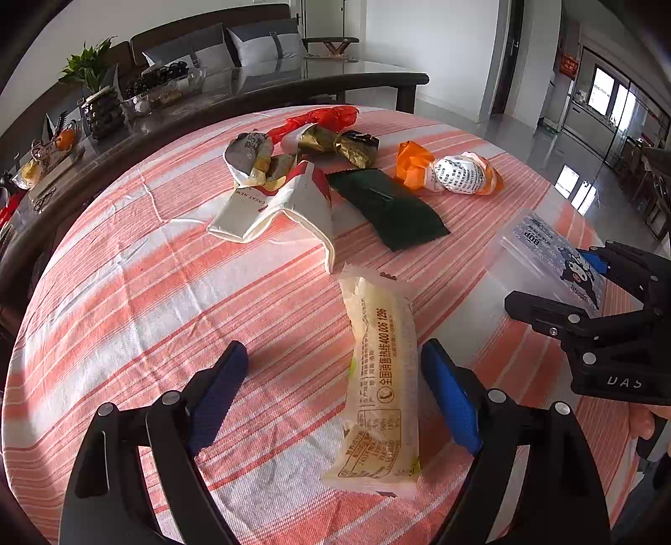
Less than 50 mm from the camera: is that where the cream wrapper @ x=383, y=390 is? Answer in JSON.
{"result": false}
The surface at x=276, y=116 and the striped cloth @ x=126, y=293: which one is nearer to the camera? Answer in JSON.
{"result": "striped cloth @ x=126, y=293"}
Depth to the surface at x=284, y=142, please. Report lengths in millimetres. Answer in JSON.
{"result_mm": 210}
Who is nearer to the camera, the surface at x=301, y=201 or the surface at x=263, y=140? Answer in JSON.
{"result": "surface at x=301, y=201"}
